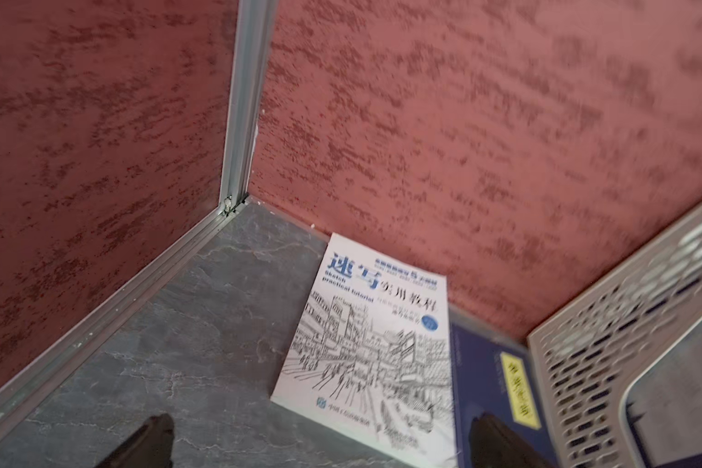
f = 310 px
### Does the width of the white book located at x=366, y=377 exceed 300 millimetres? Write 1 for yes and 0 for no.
0

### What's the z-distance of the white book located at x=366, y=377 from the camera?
13.3 inches.

